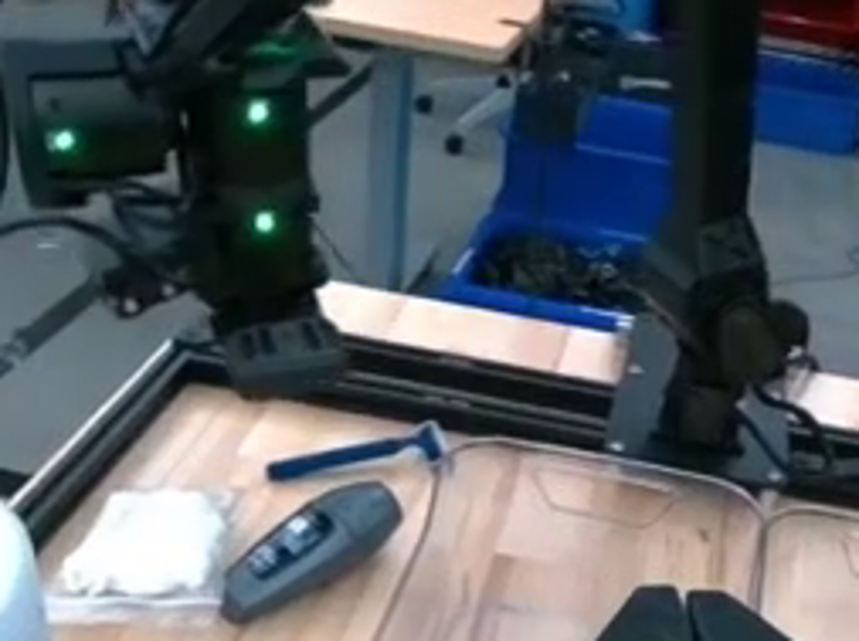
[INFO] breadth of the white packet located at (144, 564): 8 centimeters.
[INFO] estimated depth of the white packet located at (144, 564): 61 centimeters.
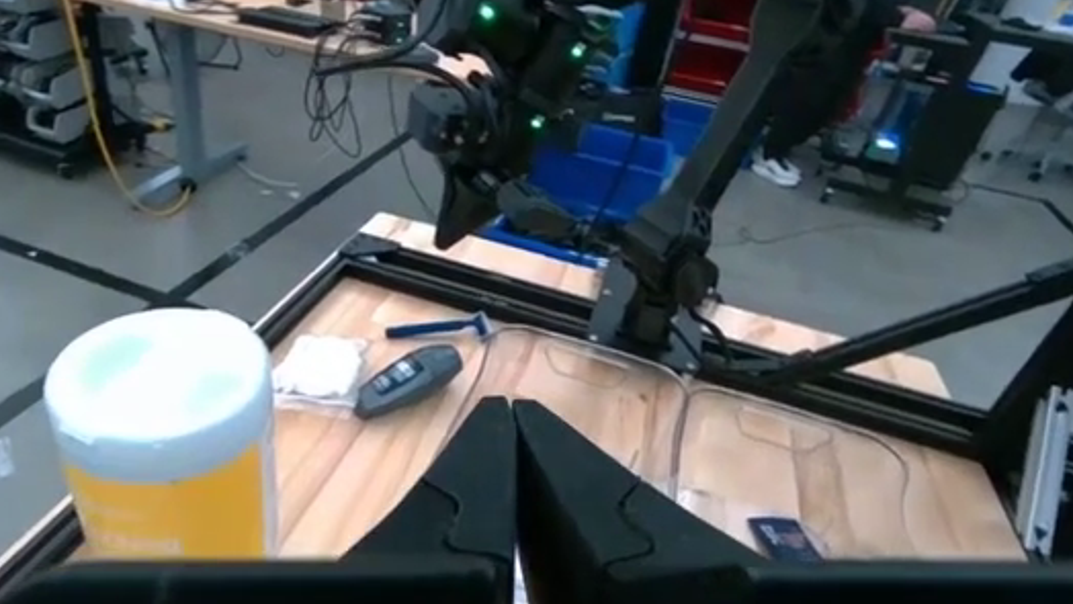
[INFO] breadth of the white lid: 10 centimeters.
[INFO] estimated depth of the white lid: 31 centimeters.
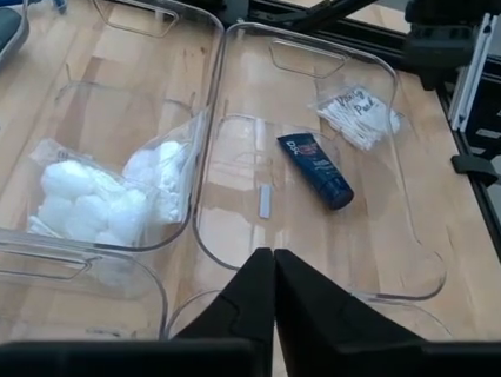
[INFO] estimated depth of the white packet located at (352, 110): 46 centimeters.
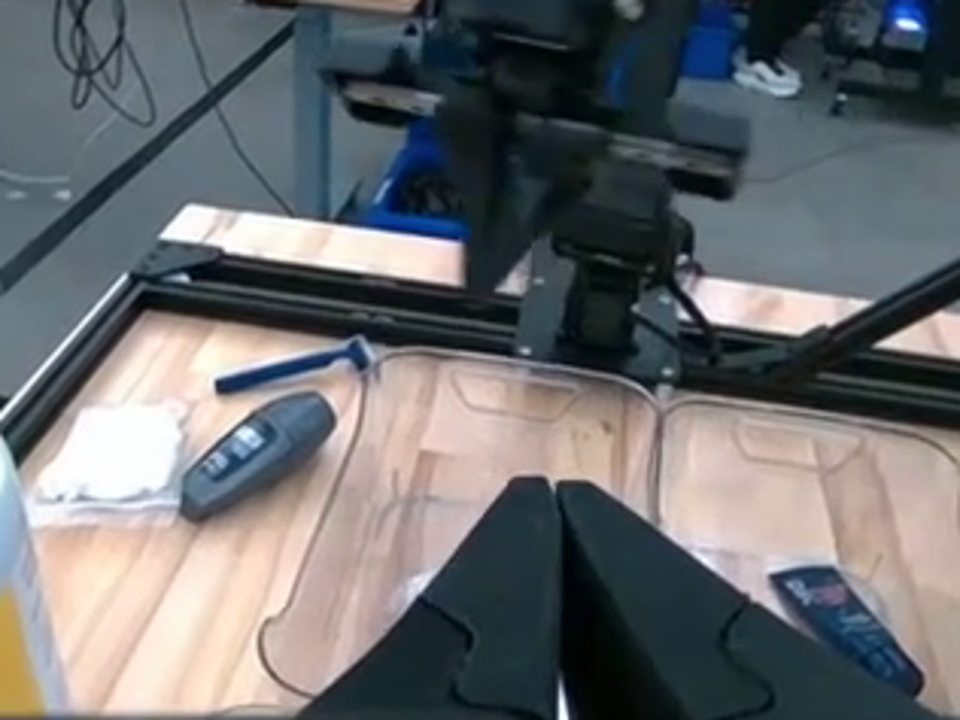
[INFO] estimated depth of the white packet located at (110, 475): 62 centimeters.
